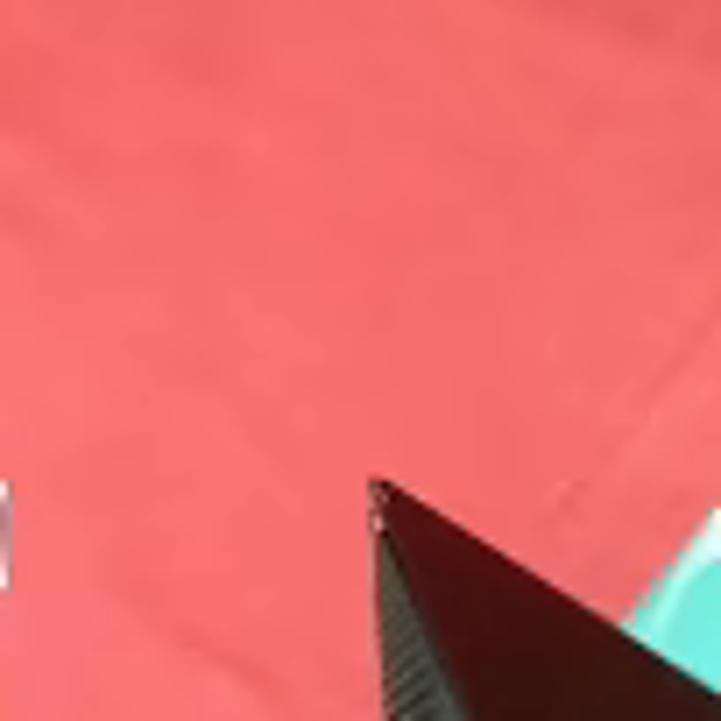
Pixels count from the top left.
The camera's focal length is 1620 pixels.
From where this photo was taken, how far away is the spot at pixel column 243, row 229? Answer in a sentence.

The camera is separated from the spot at pixel column 243, row 229 by 13.0 in.

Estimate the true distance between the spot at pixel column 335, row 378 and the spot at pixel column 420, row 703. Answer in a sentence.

The vector from the spot at pixel column 335, row 378 to the spot at pixel column 420, row 703 has a length of 7.1 in.

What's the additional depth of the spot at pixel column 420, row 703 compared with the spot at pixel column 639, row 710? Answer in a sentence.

Measured from the camera, the spot at pixel column 420, row 703 sits behind the spot at pixel column 639, row 710 by 1.4 in.

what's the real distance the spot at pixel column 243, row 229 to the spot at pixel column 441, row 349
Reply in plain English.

Straight-line distance, the spot at pixel column 243, row 229 to the spot at pixel column 441, row 349: 1.8 in.

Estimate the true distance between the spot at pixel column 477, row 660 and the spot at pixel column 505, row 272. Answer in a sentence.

From the spot at pixel column 477, row 660 to the spot at pixel column 505, row 272 it is 7.4 in.

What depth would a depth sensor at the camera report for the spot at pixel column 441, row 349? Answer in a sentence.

The camera depth at the spot at pixel column 441, row 349 is 13.0 in.

